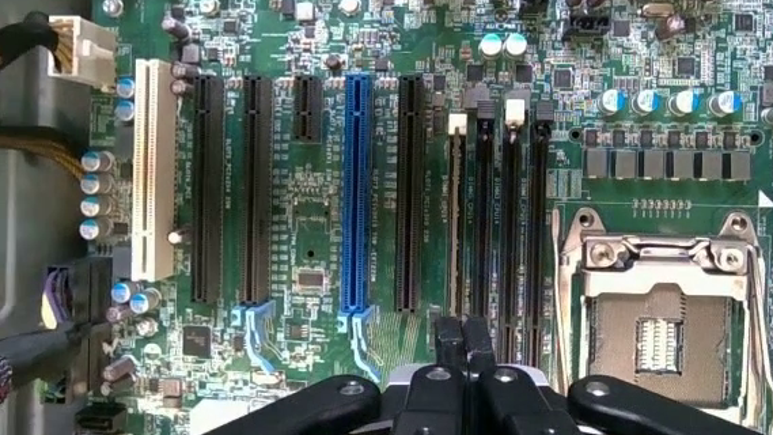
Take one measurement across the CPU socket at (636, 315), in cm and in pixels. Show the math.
True span ≈ 7.3 cm
Opposite edges: (560, 314), (764, 319)
Apparent span = √((764 − 560)² + (319 − 314)²) = 204 px
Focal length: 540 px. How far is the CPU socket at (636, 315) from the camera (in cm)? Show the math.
Depth = focal length × true span / apparent span = 540 × 7.3 / 204 = 19.3 cm
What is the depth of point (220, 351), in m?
0.217
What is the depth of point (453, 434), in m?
0.085
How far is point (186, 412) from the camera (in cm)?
21.8
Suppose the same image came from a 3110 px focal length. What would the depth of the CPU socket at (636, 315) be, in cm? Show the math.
Depth = focal length × true span / apparent span = 3110 × 7.3 / 204 = 111.3 cm
